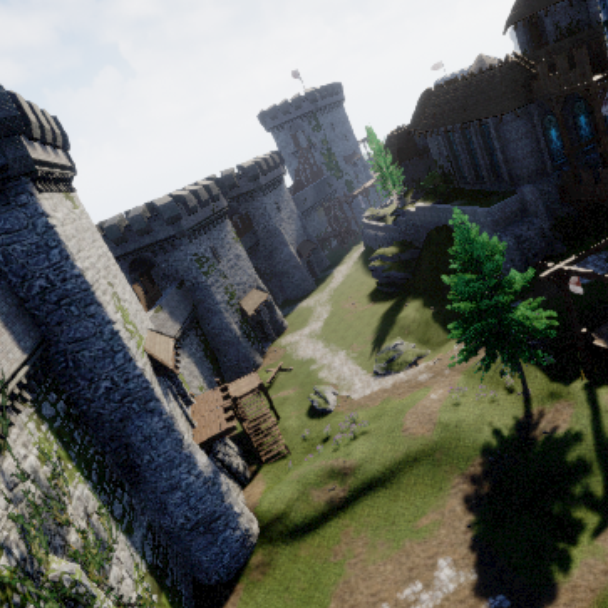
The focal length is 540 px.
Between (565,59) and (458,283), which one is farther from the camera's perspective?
(565,59)

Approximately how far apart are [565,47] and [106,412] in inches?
1619

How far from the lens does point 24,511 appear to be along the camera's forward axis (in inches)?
661

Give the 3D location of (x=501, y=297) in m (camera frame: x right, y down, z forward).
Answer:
(9.41, -0.31, 24.17)

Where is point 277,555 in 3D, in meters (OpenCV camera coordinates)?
(-1.10, 12.15, 26.45)

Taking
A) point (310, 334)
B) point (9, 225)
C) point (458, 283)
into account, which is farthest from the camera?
point (310, 334)

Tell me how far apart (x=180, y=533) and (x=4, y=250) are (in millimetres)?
14462

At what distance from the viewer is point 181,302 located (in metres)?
47.6

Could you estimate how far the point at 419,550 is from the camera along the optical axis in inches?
898

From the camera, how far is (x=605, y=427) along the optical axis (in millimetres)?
22527

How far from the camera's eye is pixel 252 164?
2545 inches

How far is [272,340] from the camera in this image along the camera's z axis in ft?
190

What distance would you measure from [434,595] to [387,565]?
3.03 metres

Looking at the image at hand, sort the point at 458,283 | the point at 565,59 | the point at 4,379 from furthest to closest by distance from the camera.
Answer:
the point at 565,59 > the point at 458,283 > the point at 4,379

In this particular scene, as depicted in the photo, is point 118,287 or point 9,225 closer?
point 9,225

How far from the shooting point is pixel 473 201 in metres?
43.1

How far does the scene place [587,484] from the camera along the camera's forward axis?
21.0 meters

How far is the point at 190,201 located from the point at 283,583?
112ft

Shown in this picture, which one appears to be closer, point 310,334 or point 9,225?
point 9,225

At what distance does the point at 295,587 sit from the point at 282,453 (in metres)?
11.5

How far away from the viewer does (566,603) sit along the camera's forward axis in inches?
669

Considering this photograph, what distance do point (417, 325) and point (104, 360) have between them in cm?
2636

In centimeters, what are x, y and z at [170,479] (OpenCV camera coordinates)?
(-587, 803, 2578)
